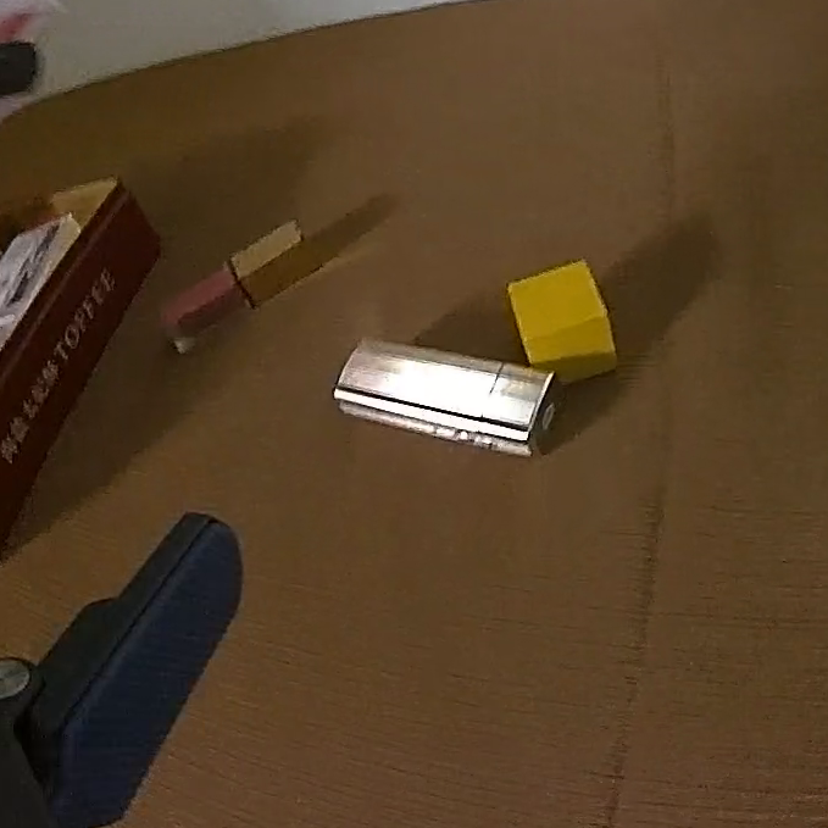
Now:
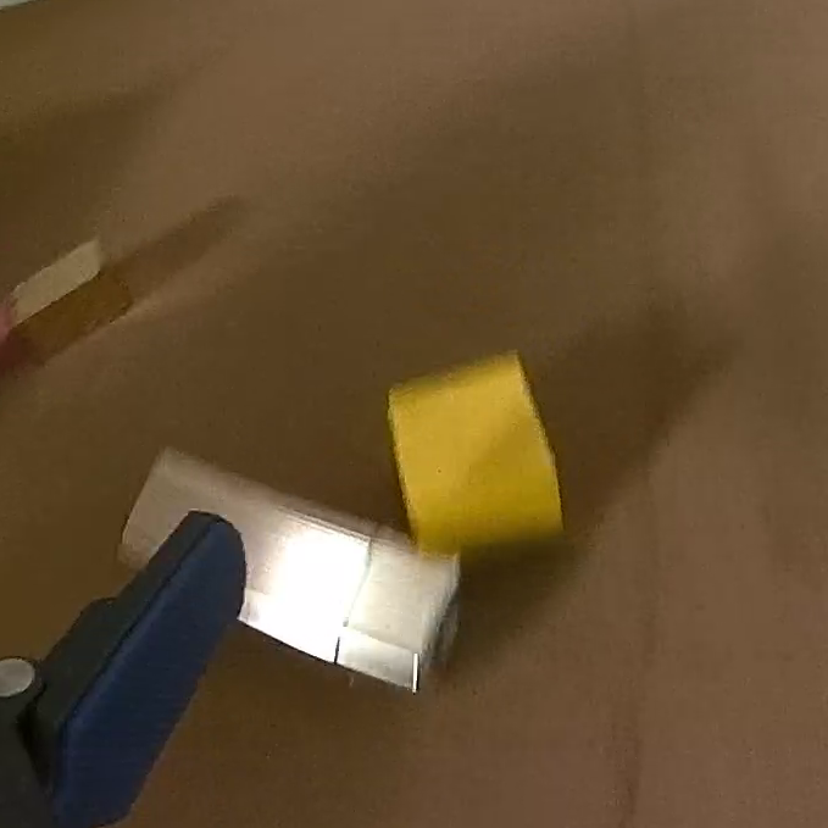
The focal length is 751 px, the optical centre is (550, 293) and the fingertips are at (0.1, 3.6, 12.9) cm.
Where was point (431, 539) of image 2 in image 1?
[537, 364]
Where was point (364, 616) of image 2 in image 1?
[493, 414]
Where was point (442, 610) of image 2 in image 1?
[540, 402]
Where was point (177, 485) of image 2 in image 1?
[373, 352]
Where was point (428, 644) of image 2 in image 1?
[534, 426]
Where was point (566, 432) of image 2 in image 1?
[619, 307]
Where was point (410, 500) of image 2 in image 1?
[525, 342]
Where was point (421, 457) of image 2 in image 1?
[527, 311]
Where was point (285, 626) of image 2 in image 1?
[443, 426]
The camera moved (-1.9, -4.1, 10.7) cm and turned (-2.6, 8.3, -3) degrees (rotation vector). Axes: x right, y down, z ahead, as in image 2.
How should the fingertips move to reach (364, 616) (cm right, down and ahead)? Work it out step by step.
Match in image 1: (493, 414)
Lens distortion: too large to triangulate
Depth ≈ 14.0 cm
Right of the camera ≈ -3.8 cm
Down from the camera ≈ 6.6 cm
Offset = (right, down, depth) - fingertips = (-3.8, 6.6, 14.0) - (0.1, 3.6, 12.9) = (-3.9, 3.0, 1.1) cm
Between the fingers? no
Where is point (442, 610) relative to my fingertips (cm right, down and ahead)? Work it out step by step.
Match in image 1: (540, 402)
Lens distortion: too large to triangulate
Depth ≈ 14.1 cm
Right of the camera ≈ -2.2 cm
Down from the camera ≈ 6.4 cm
Offset = (right, down, depth) - fingertips = (-2.2, 6.4, 14.1) - (0.1, 3.6, 12.9) = (-2.3, 2.8, 1.2) cm
Between the fingers? no
